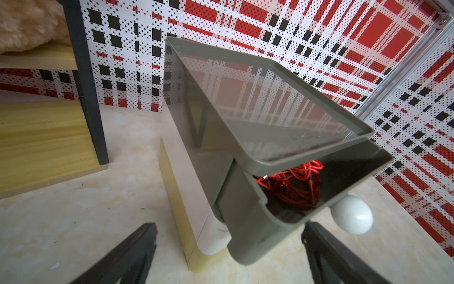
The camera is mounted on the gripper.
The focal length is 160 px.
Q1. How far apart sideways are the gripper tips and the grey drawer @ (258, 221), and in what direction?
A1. 1.5cm right

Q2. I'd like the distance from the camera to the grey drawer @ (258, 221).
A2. 8.5cm

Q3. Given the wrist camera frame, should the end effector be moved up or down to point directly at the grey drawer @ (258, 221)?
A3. Up

